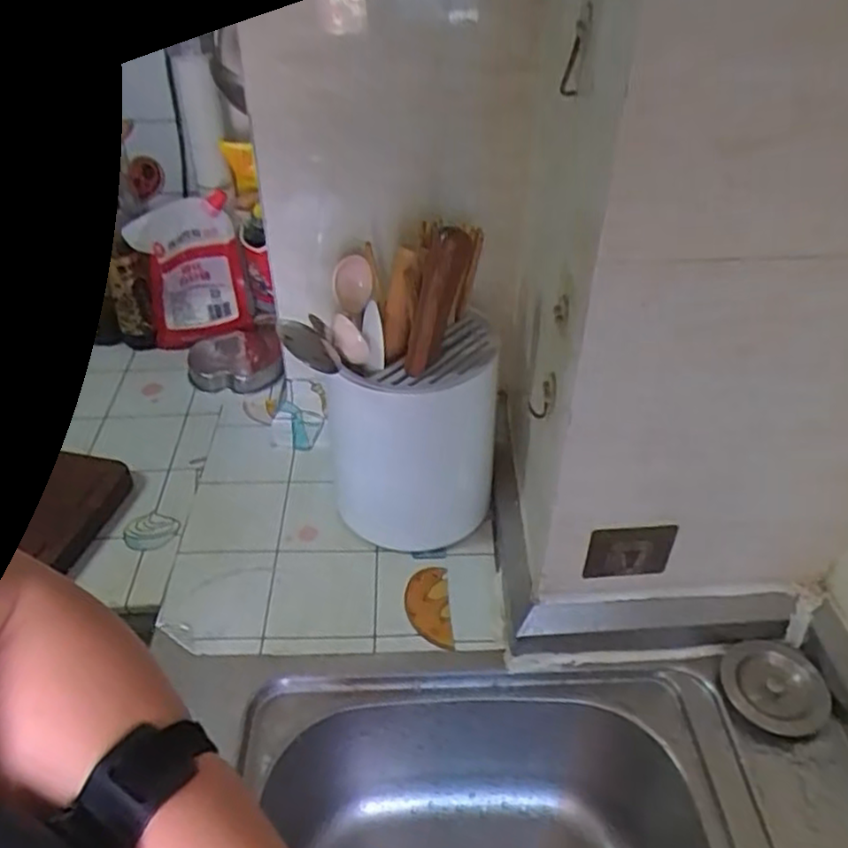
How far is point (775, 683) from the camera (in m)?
0.586
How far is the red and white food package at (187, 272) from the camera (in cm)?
91.9
